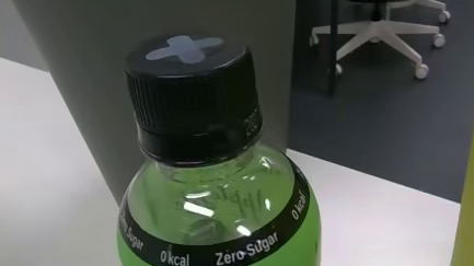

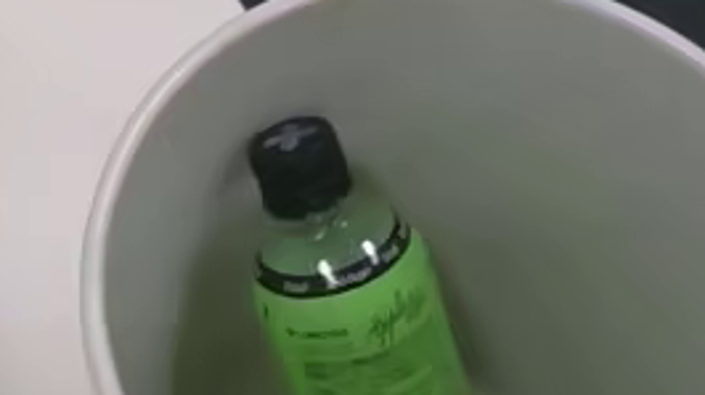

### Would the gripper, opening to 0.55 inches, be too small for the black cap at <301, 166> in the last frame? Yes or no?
yes

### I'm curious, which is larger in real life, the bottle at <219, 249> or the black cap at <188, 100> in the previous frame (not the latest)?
bottle

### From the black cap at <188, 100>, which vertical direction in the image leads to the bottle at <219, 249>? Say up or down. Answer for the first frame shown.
down

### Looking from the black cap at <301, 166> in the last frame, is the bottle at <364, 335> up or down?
down

